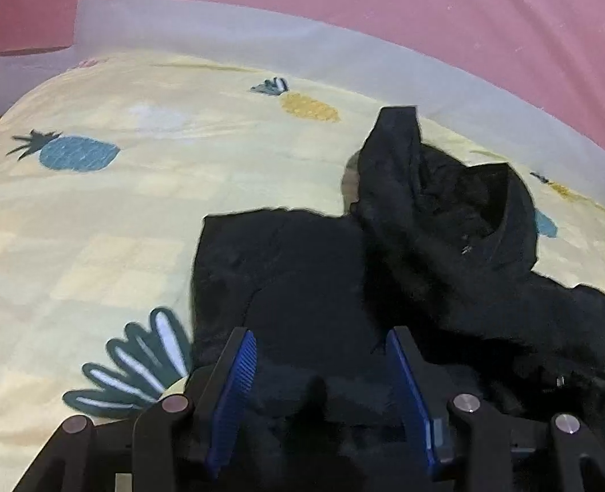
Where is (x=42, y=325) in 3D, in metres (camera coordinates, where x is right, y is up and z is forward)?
(-0.188, -0.056, 0.199)

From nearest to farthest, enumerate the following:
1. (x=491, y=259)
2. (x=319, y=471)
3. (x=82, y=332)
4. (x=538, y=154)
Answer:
(x=319, y=471)
(x=82, y=332)
(x=491, y=259)
(x=538, y=154)

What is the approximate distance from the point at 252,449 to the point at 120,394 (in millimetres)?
94

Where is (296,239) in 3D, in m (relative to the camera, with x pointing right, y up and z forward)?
(-0.004, 0.005, 0.259)

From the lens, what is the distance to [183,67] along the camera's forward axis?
601mm

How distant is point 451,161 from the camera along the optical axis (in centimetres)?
51.9

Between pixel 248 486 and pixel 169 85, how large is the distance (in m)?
0.586

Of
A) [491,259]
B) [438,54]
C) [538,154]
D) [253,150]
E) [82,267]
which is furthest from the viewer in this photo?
[538,154]

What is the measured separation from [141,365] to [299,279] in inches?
4.86

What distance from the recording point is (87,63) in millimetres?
540

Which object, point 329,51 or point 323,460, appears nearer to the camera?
point 323,460

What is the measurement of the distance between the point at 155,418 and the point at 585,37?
1.000 m

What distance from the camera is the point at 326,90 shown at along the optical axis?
2.224 feet

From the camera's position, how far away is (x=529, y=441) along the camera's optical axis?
60mm

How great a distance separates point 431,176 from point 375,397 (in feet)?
1.256

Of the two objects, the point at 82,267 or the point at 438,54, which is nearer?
the point at 82,267

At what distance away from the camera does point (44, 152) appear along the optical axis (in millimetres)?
332

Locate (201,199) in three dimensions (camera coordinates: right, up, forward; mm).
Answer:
(-107, 49, 359)

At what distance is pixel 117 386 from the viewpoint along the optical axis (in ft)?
0.624

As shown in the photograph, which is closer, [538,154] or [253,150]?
[253,150]

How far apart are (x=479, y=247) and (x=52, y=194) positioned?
0.454 m

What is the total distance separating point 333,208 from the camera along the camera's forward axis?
41.6 centimetres
